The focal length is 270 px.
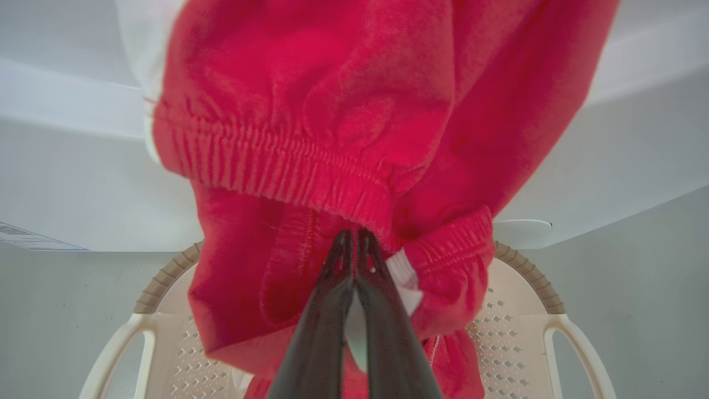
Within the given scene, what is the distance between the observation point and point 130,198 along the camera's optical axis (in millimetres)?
169

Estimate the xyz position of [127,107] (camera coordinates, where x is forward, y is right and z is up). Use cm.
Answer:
(10.9, -9.4, 3.5)

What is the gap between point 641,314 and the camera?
0.360 metres

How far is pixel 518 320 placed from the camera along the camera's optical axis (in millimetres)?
194

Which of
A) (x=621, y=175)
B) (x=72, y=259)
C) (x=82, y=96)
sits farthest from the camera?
(x=72, y=259)

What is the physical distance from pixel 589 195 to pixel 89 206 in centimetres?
33.6

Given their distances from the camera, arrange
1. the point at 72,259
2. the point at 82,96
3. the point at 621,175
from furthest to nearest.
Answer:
the point at 72,259, the point at 621,175, the point at 82,96

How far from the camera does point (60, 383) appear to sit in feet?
0.888

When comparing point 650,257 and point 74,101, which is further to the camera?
point 650,257

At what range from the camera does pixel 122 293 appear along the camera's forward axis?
12.33 inches

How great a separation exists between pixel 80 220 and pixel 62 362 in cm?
22.8

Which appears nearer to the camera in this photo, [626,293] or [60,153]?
[60,153]

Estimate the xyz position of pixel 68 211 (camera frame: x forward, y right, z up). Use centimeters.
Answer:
(17.7, -19.4, -1.4)

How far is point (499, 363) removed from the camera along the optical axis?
8.08 inches

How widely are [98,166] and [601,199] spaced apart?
0.312 metres

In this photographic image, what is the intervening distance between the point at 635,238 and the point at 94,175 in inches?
25.68

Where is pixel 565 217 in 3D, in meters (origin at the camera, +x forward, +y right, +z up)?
(0.218, 0.174, -0.022)

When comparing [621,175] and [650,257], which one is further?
[650,257]

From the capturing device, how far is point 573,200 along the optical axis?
18.8 centimetres

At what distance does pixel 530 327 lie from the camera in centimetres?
18.5

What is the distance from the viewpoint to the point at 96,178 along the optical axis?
0.479 feet
